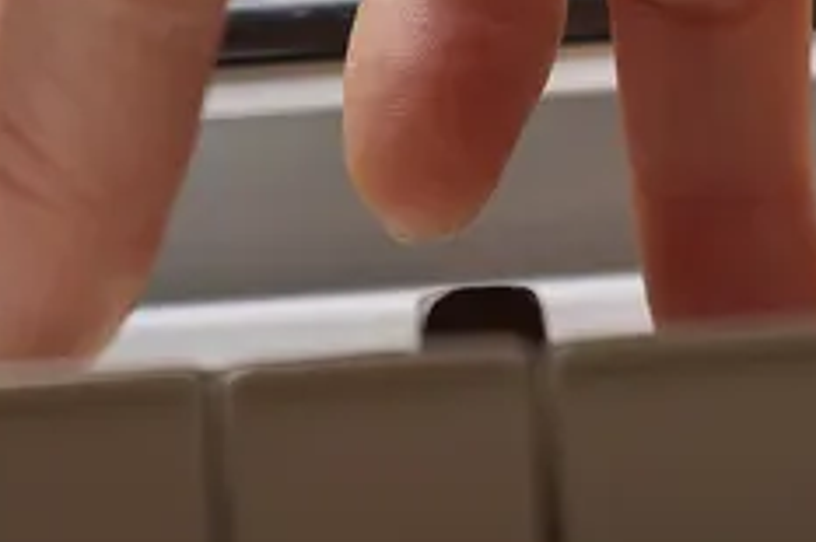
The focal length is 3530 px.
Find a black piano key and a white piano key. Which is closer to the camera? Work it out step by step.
Black piano key: at (485, 316), depth ~ 31.3 cm
White piano key: at (712, 463), depth ~ 24.7 cm
Compare the depths: 24.7 < 31.3
Closer to the camera: white piano key
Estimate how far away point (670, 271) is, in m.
0.356
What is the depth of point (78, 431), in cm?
24.7
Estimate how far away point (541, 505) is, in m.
0.247
